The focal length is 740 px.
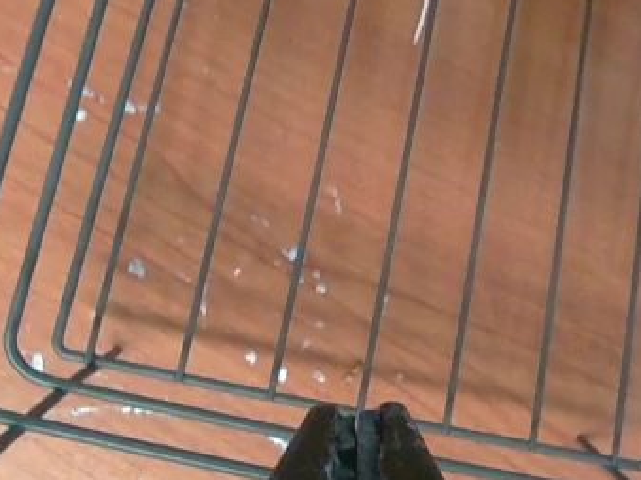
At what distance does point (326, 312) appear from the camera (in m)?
0.275

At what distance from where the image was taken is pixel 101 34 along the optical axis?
0.897 feet

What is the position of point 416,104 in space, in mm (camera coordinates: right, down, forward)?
(37, -52, 281)

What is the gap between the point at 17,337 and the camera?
0.265 metres

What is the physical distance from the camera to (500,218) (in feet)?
0.925

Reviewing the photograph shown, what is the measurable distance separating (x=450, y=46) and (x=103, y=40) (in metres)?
0.133

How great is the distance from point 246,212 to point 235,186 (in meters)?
0.011

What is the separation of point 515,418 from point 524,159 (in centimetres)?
9.8

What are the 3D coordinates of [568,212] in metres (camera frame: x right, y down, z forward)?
(0.096, -0.011, 0.285)

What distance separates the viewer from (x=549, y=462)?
11.01 inches

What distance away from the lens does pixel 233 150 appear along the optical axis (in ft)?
0.899

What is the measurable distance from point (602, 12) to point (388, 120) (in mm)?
101

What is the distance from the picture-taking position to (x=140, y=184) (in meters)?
0.272

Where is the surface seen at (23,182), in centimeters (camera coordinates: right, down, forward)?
(-10.6, -2.1, 26.8)

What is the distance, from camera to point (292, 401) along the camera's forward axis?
270mm

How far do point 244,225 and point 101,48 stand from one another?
3.35 inches

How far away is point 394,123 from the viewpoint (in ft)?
0.921

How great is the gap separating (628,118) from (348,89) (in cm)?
11.3
